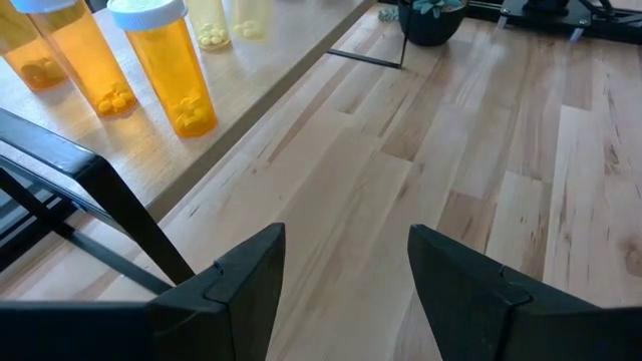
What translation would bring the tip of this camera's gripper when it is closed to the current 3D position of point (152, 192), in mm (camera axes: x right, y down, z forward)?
(-84, -15, 31)

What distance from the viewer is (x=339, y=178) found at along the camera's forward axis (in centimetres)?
33.7

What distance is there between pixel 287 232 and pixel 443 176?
0.168 meters

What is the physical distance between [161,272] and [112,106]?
6.08 inches

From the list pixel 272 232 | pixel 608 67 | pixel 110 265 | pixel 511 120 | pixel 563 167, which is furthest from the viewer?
pixel 608 67

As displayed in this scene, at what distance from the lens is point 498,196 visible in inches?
12.41

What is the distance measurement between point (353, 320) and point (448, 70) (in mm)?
376

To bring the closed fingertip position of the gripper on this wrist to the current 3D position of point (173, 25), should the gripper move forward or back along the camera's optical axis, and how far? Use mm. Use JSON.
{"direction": "forward", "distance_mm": 28}

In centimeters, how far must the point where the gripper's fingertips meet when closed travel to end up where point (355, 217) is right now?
19.8

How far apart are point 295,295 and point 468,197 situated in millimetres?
190

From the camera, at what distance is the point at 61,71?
0.201m

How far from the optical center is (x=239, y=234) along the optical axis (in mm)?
299

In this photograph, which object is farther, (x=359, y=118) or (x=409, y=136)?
(x=359, y=118)

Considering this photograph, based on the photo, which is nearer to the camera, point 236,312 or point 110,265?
point 236,312

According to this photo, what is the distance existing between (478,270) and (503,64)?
1.614 feet

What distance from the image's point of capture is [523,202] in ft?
1.013

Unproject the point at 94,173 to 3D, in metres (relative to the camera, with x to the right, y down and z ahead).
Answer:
(-0.077, -0.003, 0.109)

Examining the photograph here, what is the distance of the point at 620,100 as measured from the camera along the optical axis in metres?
0.402

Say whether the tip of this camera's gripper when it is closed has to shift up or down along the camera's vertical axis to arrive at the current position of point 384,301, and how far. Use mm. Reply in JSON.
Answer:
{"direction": "down", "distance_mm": 73}

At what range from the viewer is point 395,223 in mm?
299

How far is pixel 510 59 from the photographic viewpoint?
0.476 metres

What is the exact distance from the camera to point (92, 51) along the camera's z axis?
0.531ft

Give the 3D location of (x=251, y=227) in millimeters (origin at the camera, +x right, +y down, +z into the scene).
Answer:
(-67, 41, 303)

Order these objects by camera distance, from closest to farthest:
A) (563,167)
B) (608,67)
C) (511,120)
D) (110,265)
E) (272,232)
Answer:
(272,232) < (110,265) < (563,167) < (511,120) < (608,67)

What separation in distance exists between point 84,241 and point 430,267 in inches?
12.90

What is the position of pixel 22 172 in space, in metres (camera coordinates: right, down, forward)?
(-0.146, -0.005, 0.156)

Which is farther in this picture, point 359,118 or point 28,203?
point 359,118
